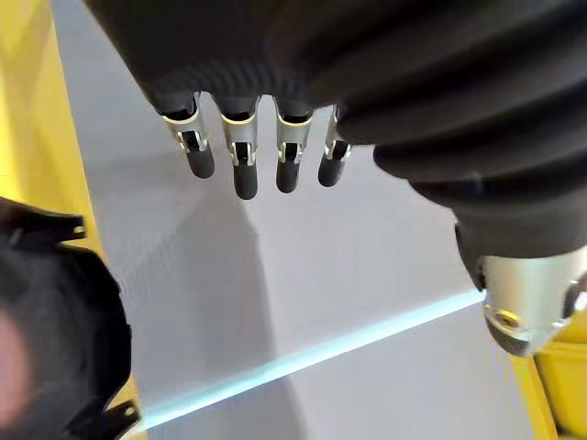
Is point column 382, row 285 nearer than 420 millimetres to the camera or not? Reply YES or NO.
NO

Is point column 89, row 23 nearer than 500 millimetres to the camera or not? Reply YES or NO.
NO

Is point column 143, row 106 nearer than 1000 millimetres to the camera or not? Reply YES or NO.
YES

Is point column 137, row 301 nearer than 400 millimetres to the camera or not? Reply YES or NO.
NO

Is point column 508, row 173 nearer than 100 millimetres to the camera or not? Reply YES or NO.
YES

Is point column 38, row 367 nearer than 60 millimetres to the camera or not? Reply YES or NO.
NO

